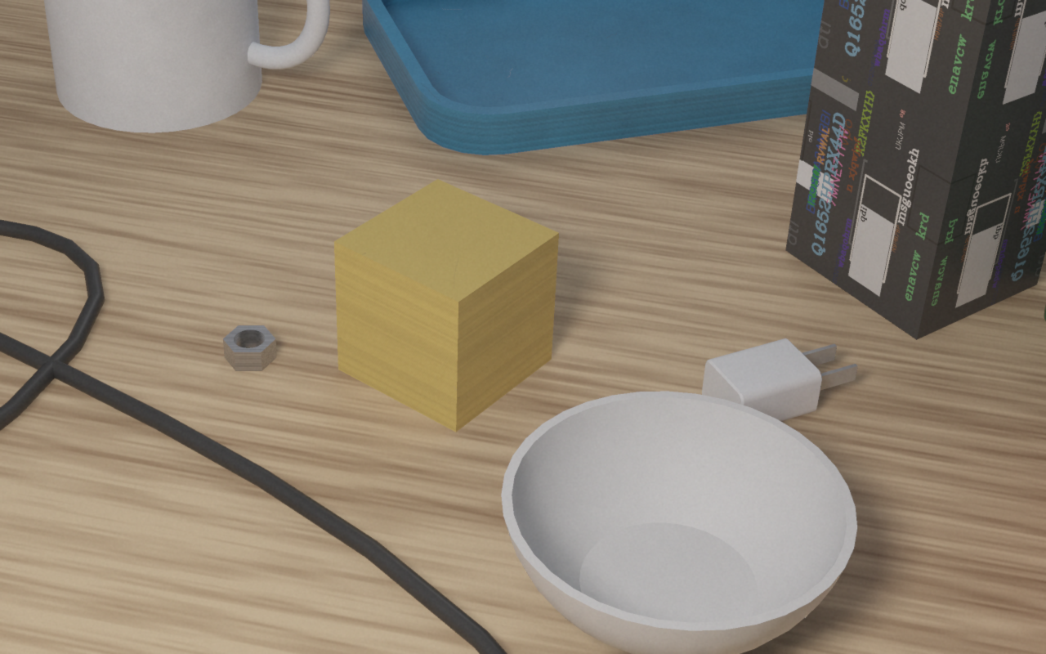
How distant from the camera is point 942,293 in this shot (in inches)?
24.15

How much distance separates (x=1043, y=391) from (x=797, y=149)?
18.1 centimetres

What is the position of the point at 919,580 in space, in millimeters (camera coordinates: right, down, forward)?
(123, 78, 518)

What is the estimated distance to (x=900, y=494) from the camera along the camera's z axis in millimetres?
550

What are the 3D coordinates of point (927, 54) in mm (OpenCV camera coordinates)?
(138, -93, 569)

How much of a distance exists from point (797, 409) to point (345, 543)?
0.165m

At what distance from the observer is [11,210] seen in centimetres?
66.9

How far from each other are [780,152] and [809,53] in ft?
0.309

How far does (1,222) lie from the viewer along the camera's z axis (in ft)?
2.133

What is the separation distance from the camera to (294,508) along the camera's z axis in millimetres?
529

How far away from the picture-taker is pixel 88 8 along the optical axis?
69.3cm

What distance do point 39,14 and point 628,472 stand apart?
17.16 inches

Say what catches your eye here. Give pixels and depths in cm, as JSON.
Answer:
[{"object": "plug", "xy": [775, 378], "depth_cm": 56.8}, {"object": "block", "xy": [445, 302], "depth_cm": 53.9}]

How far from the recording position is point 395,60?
2.483 ft

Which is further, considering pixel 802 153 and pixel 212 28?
pixel 212 28

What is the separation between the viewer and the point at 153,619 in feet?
1.615

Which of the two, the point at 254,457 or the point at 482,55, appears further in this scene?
the point at 482,55

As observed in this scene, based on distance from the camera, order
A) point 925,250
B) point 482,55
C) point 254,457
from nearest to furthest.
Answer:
point 254,457, point 925,250, point 482,55
